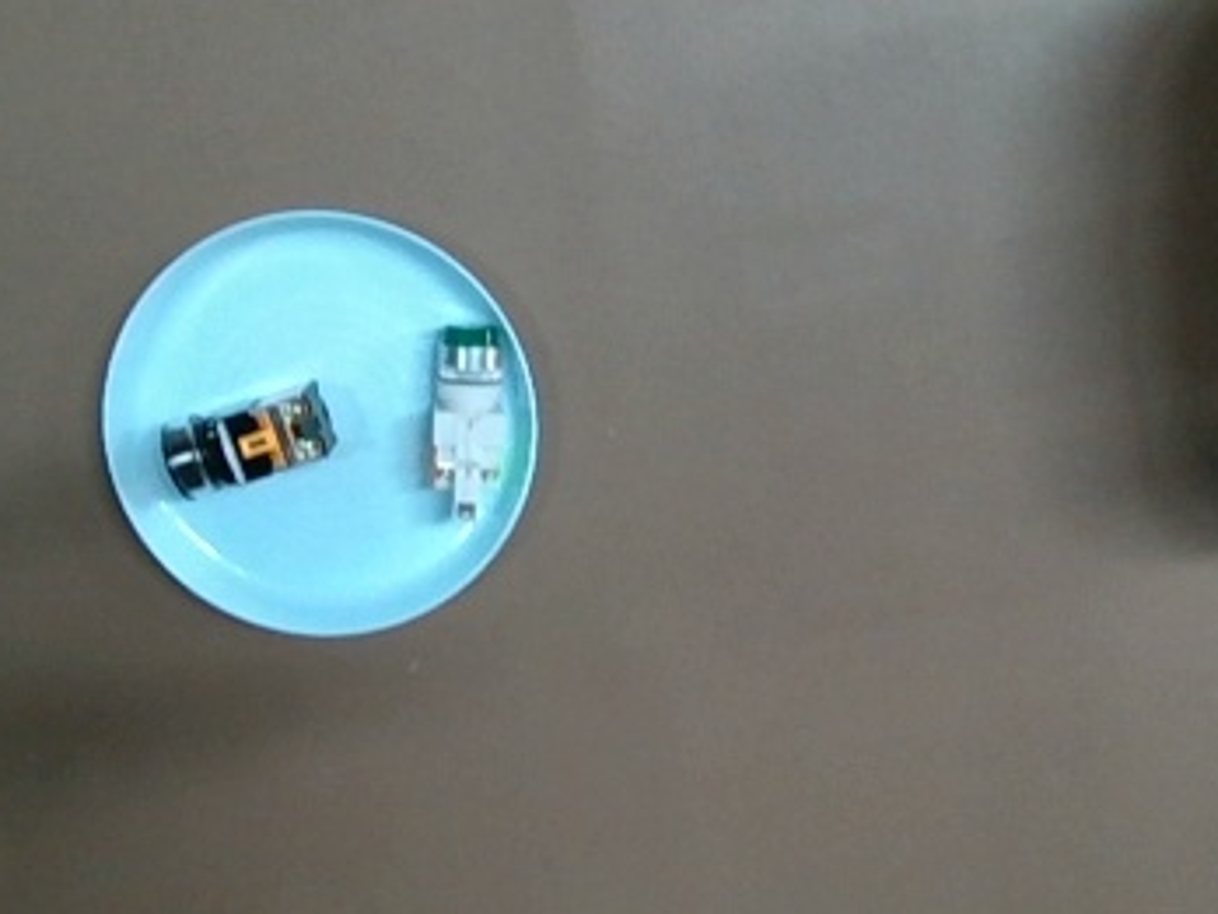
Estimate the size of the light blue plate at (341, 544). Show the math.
Actual size ~ 18.7 cm
Opposite edges: (103, 423), (537, 423)
Apparent size = 537 - 103 = 434 px
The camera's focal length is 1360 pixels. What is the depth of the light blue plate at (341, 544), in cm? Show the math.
Depth = focal length * actual size / apparent size = 1360 * 18.7 / 434 = 58.6 cm
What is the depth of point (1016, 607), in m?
0.63
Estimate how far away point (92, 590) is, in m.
0.61
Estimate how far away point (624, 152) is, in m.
0.57
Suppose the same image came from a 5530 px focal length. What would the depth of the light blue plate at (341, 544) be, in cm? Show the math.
Depth = focal length * actual size / apparent size = 5530 * 18.7 / 434 = 238.3 cm
